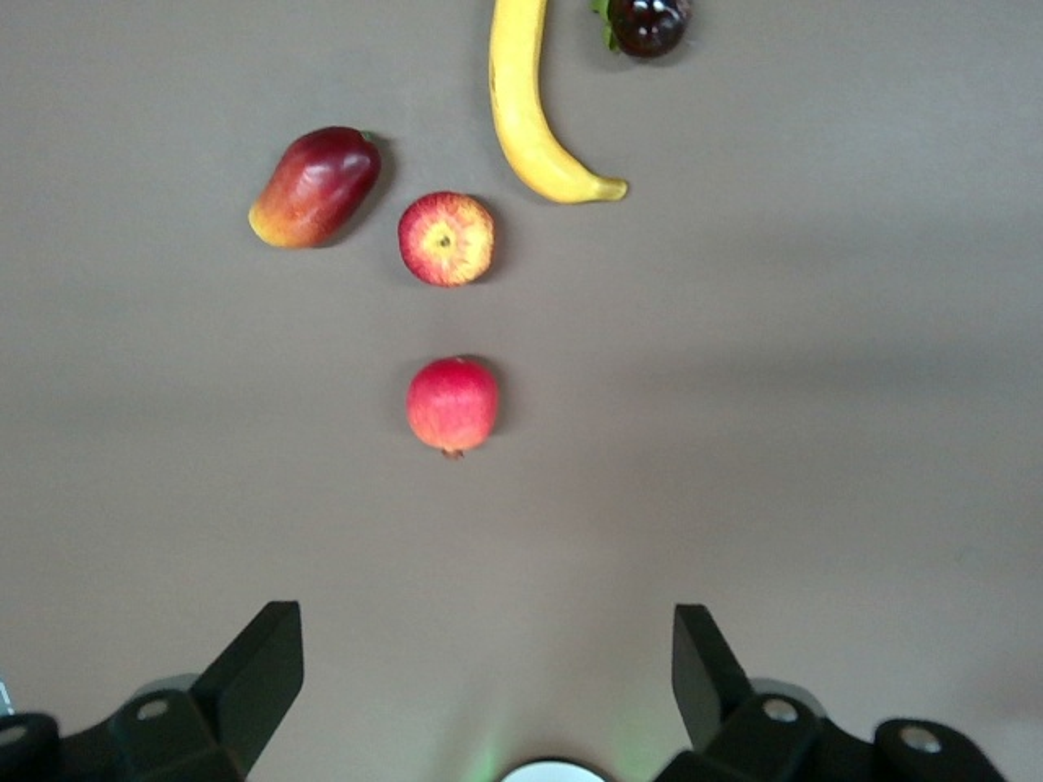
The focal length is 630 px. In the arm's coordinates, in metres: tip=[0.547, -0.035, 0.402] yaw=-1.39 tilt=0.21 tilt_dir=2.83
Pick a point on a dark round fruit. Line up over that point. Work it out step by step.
Dark round fruit: at (649, 28)
Spot straight below the gripper: (560, 344)
Gap right in the image: about 0.066 m
Gap up in the image: about 0.232 m
Image right, in the arm's axes = (cos(yaw), sin(yaw)) = (cos(-1.39), sin(-1.39)) = (0.180, -0.984)
Image up, in the arm's axes = (-sin(yaw), cos(yaw)) = (0.984, 0.180)
Move = gap right * image right + gap up * image up = 0.066 * (0.180, -0.984) + 0.232 * (0.984, 0.180) = (0.240, -0.023) m
Goal = tip + move = (0.547, -0.035) + (0.240, -0.023) = (0.787, -0.058) m
Distance to move = sqrt(0.240^2 + (-0.023)^2) = 0.241 m
Lined up before moving (within 0.02 m)? 0.241 >= 0.02, so no
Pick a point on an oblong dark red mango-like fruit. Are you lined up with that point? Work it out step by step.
Oblong dark red mango-like fruit: at (328, 171)
Spot straight below the gripper: (560, 344)
Gap right in the image: about -0.173 m
Gap up in the image: about 0.144 m
Image right, in the arm's axes = (cos(yaw), sin(yaw)) = (cos(-1.39), sin(-1.39)) = (0.180, -0.984)
Image up, in the arm's axes = (-sin(yaw), cos(yaw)) = (0.984, 0.180)
Move = gap right * image right + gap up * image up = -0.173 * (0.180, -0.984) + 0.144 * (0.984, 0.180) = (0.111, 0.196) m
Goal = tip + move = (0.547, -0.035) + (0.111, 0.196) = (0.658, 0.161) m
Distance to move = sqrt(0.111^2 + 0.196^2) = 0.225 m
Lined up (within 0.02 m)? 0.225 >= 0.02, so no
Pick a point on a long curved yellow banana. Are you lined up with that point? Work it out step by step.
Long curved yellow banana: at (538, 158)
Spot straight below the gripper: (560, 344)
Gap right in the image: about -0.013 m
Gap up in the image: about 0.151 m
Image right, in the arm's axes = (cos(yaw), sin(yaw)) = (cos(-1.39), sin(-1.39)) = (0.180, -0.984)
Image up, in the arm's axes = (-sin(yaw), cos(yaw)) = (0.984, 0.180)
Move = gap right * image right + gap up * image up = -0.013 * (0.180, -0.984) + 0.151 * (0.984, 0.180) = (0.146, 0.040) m
Goal = tip + move = (0.547, -0.035) + (0.146, 0.040) = (0.693, 0.005) m
Distance to move = sqrt(0.146^2 + 0.040^2) = 0.151 m
Lined up (within 0.02 m)? 0.151 >= 0.02, so no
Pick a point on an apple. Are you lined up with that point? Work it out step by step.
Apple: at (447, 232)
Spot straight below the gripper: (560, 344)
Gap right in the image: about -0.082 m
Gap up in the image: about 0.098 m
Image right, in the arm's axes = (cos(yaw), sin(yaw)) = (cos(-1.39), sin(-1.39)) = (0.180, -0.984)
Image up, in the arm's axes = (-sin(yaw), cos(yaw)) = (0.984, 0.180)
Move = gap right * image right + gap up * image up = -0.082 * (0.180, -0.984) + 0.098 * (0.984, 0.180) = (0.082, 0.098) m
Goal = tip + move = (0.547, -0.035) + (0.082, 0.098) = (0.629, 0.063) m
Distance to move = sqrt(0.082^2 + 0.098^2) = 0.128 m
Lined up (within 0.02 m)? 0.128 >= 0.02, so no
